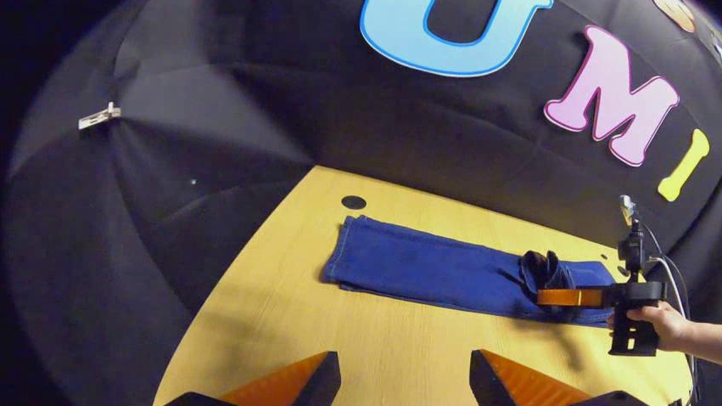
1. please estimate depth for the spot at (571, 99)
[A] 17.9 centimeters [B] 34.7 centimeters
B
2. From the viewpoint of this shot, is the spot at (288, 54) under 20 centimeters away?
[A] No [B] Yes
A
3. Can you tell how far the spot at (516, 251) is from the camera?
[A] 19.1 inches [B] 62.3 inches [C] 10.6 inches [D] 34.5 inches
A
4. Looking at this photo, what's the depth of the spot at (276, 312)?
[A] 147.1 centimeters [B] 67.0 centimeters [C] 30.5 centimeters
C
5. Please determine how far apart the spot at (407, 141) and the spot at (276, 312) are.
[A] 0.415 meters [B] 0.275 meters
A
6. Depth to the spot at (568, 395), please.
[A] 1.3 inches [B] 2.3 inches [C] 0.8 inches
B
